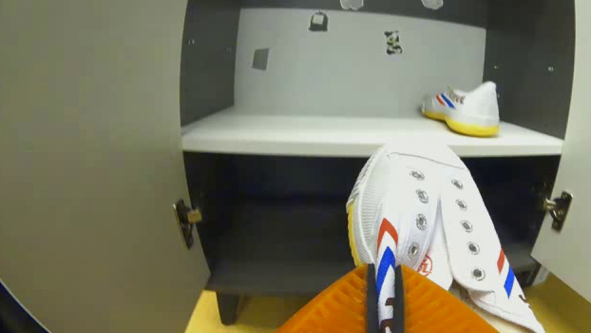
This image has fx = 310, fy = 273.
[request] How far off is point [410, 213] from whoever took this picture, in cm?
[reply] 15.4 centimeters.
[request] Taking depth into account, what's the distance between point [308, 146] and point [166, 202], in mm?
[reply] Estimated: 155 millimeters.
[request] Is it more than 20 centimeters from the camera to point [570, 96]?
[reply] yes
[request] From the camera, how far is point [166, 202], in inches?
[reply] It's roughly 10.9 inches from the lens.
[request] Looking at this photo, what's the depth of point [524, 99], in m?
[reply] Around 0.361 meters.
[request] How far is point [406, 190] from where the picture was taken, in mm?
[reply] 164 millimeters.
